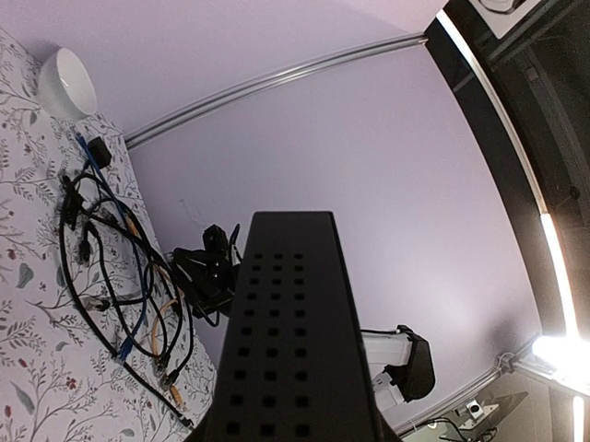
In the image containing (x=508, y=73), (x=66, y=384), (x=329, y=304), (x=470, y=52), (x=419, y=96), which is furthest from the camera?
(x=508, y=73)

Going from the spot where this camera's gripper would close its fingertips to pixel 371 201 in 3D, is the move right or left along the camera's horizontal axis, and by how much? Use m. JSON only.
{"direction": "right", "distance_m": 0.202}

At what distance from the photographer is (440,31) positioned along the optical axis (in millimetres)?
2078

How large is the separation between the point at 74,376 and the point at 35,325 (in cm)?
6.5

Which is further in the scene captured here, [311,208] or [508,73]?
[508,73]

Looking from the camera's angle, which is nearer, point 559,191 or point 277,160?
point 277,160

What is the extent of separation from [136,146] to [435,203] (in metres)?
0.822

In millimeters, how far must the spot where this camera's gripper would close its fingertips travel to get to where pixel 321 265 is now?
43

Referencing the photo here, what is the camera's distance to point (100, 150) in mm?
472

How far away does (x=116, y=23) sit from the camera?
38.1 centimetres

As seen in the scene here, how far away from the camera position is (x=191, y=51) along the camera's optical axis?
0.546 meters

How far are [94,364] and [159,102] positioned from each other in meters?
0.594

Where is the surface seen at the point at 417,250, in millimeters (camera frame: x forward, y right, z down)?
(783, 330, 88)

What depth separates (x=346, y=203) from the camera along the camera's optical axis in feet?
2.562

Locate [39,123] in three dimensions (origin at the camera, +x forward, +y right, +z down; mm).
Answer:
(328, -354, -130)

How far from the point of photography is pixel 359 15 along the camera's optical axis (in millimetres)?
641

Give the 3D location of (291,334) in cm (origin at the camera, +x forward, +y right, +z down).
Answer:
(6.0, 0.0, 2.4)

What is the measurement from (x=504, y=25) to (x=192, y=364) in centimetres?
230.4

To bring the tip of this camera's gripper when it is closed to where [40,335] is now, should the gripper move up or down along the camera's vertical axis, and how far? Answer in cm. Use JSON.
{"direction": "down", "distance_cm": 6.0}

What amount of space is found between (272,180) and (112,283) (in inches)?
18.39

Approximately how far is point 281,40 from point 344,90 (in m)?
0.243

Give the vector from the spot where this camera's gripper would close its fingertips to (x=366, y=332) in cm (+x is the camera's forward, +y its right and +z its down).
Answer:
(41.7, 12.9, 15.0)

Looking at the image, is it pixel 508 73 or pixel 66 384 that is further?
pixel 508 73

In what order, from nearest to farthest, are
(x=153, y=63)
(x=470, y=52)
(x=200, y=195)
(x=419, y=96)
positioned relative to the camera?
(x=153, y=63) → (x=200, y=195) → (x=419, y=96) → (x=470, y=52)

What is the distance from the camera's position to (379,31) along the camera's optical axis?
748mm

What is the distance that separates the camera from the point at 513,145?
1.723m

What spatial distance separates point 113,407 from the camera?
26.7cm
